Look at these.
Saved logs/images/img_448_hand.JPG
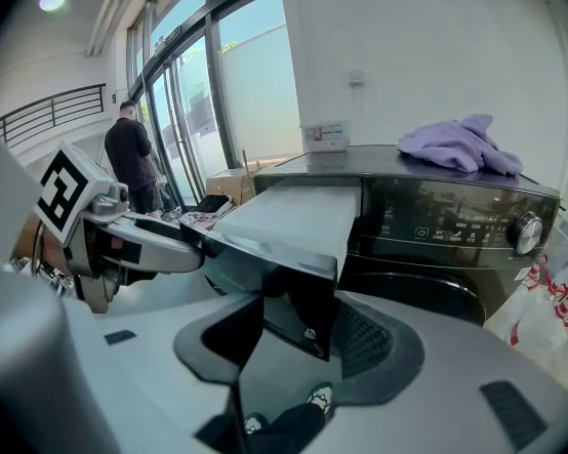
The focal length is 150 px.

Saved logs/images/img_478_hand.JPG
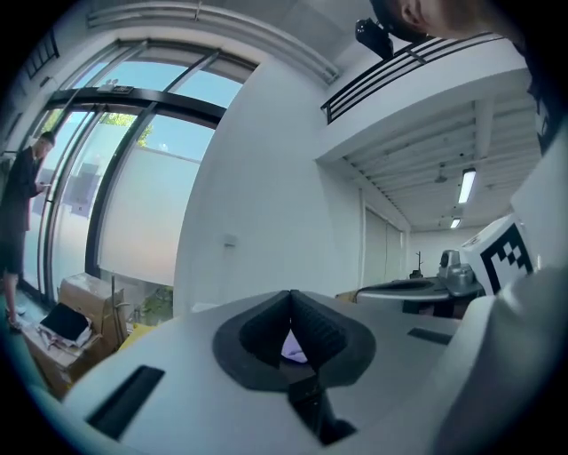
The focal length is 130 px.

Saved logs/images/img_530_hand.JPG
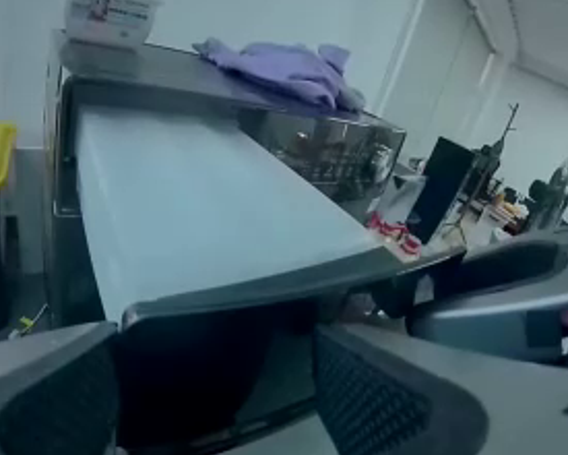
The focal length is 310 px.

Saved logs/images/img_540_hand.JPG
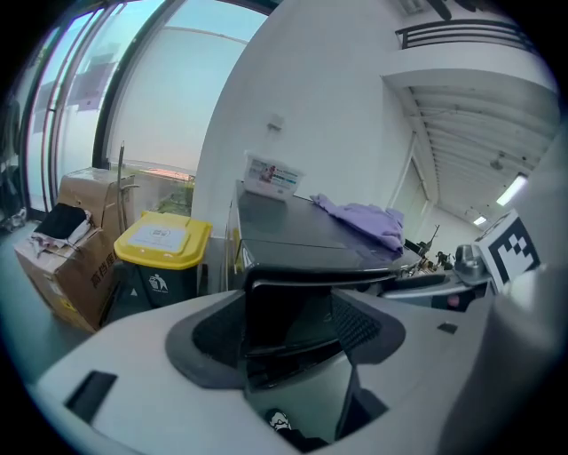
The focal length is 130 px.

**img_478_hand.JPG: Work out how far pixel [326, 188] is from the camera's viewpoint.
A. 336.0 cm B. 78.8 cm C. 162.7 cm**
C

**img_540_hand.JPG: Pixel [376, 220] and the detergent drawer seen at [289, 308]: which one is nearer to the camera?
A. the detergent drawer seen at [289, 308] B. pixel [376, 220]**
A

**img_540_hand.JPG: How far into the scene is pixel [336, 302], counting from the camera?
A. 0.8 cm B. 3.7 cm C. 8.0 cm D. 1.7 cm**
C

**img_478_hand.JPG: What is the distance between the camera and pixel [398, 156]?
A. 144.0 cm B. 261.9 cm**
A

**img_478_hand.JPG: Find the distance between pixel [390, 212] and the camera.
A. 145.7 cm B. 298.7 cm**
B

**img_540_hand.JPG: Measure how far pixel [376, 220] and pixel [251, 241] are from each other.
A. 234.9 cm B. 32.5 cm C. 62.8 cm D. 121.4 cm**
B

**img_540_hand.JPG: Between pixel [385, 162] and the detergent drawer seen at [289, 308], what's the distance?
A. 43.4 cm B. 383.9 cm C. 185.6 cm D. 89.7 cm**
C

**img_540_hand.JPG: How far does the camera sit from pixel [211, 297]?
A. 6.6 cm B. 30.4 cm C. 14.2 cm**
A

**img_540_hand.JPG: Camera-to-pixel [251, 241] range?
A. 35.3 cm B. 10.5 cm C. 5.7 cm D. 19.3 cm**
B

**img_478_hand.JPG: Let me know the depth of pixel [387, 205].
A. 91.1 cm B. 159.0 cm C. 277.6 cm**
C

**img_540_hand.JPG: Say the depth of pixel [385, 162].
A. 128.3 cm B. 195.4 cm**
A

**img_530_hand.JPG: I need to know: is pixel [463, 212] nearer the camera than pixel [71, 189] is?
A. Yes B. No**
B

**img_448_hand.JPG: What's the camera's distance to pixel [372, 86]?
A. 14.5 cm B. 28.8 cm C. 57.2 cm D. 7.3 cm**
C

